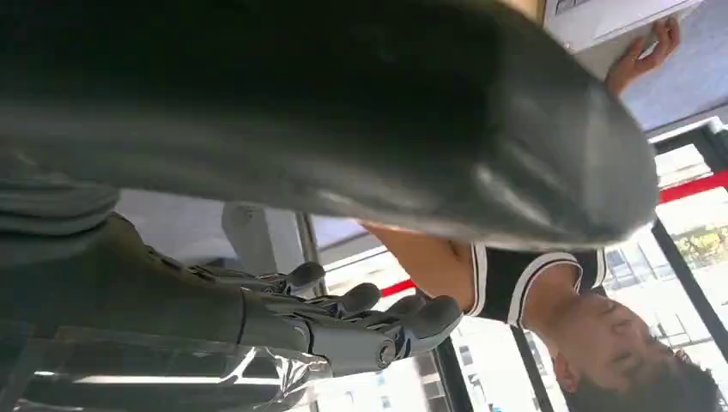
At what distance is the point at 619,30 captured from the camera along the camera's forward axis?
1.684 feet

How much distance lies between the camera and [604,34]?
1.696 ft
